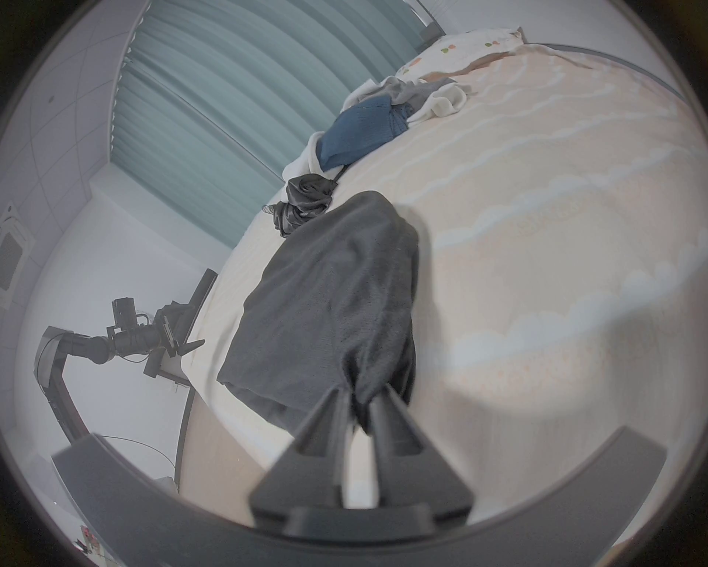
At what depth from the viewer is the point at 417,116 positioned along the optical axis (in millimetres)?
265

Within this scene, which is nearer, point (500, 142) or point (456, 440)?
point (456, 440)

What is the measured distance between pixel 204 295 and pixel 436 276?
2998 millimetres

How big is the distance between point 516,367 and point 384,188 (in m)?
0.228

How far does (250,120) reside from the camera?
116.0 cm

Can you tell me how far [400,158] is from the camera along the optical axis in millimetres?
245

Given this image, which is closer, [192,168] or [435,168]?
[435,168]

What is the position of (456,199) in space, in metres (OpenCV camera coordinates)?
(0.083, -0.068, 0.135)

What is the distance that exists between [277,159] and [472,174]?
73.38 inches

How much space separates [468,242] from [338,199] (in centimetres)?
26.0

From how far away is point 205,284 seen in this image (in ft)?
7.504

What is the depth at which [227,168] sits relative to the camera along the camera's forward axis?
152.0 cm

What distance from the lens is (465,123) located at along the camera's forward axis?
18.2 centimetres

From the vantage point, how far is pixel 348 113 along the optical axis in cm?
29.2

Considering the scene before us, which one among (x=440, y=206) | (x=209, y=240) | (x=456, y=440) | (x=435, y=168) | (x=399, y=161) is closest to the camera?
(x=456, y=440)

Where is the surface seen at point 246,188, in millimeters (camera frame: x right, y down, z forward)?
(-1133, -1017, 1732)

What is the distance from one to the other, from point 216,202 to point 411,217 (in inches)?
102.12

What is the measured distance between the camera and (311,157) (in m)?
0.340

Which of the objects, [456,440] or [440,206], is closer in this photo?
[456,440]

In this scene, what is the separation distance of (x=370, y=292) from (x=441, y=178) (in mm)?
142

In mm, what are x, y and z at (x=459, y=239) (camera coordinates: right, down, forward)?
(71, -30, 118)

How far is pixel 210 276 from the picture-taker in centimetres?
234.6

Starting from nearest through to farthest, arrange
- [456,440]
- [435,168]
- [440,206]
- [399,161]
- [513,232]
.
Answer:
[456,440] < [513,232] < [440,206] < [435,168] < [399,161]
